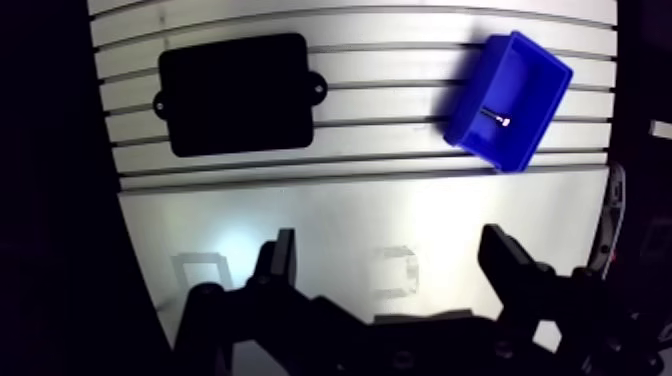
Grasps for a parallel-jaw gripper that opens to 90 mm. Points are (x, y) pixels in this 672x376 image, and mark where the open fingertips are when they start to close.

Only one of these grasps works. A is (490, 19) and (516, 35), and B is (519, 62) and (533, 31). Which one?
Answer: B

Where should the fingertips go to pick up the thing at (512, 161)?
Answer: [[463, 81], [495, 93]]

